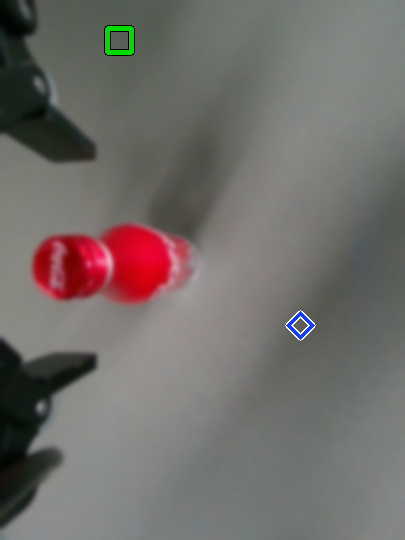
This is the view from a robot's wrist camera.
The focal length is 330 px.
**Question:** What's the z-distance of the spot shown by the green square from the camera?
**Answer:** 0.298 meters.

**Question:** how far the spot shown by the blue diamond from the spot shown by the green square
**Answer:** 0.308 meters.

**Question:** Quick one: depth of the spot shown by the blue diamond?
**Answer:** 0.282 meters.

